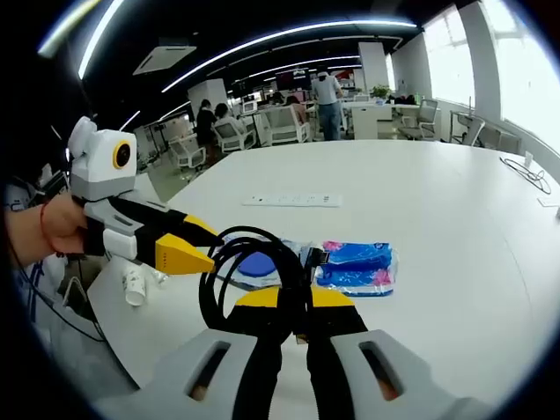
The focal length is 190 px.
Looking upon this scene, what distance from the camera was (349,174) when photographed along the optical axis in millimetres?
578

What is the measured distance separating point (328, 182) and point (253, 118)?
3531 mm

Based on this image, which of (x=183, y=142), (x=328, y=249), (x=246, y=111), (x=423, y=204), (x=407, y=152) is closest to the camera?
(x=328, y=249)

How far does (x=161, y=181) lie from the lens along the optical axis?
3.878 metres

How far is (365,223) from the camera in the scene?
38.0 centimetres

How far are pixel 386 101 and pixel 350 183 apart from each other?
315.6 cm

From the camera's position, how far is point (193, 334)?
246 mm

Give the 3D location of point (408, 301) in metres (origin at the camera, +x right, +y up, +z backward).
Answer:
(0.194, -0.145, -0.211)

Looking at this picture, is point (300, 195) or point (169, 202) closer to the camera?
point (300, 195)

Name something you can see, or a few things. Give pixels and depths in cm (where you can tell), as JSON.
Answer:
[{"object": "white power strip", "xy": [292, 201], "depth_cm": 52.4}, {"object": "blue disc", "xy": [256, 264], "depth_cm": 34.4}, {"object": "coiled black cable", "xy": [252, 236]}, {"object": "white table", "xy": [439, 227], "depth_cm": 29.6}, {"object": "blue packet", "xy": [356, 262], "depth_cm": 27.5}, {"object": "paper cup", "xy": [134, 284]}]

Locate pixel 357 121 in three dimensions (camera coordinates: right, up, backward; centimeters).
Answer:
(123.3, 143.8, -258.0)

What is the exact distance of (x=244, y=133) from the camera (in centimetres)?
295.2

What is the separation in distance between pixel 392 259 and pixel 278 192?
0.404m

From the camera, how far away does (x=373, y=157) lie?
0.663 metres

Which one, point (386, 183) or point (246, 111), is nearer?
point (386, 183)

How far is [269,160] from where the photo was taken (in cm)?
86.8

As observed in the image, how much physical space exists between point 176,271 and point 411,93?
5734 mm

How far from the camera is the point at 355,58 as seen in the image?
156.12 inches
